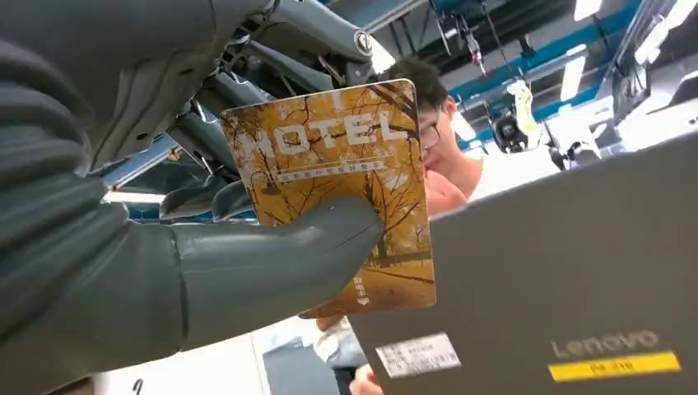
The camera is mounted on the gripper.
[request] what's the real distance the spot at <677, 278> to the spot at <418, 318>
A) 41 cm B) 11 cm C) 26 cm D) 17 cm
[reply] D
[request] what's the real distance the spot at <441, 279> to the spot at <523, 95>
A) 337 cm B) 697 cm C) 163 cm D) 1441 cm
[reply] C
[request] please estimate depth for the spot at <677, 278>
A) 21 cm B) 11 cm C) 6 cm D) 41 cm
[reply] A
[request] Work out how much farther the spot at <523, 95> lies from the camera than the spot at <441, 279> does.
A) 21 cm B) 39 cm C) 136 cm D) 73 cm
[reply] C
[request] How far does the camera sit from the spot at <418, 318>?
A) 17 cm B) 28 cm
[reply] B
